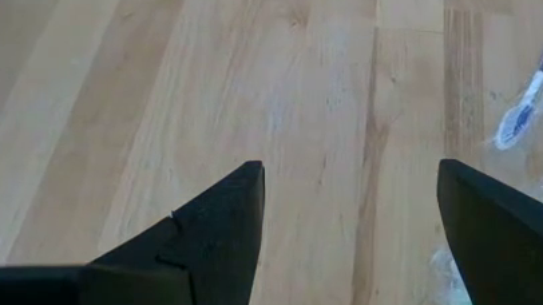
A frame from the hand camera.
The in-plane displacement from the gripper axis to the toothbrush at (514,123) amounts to 4 inches right and 2 inches down.
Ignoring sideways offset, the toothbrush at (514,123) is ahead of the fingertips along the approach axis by 6 inches.
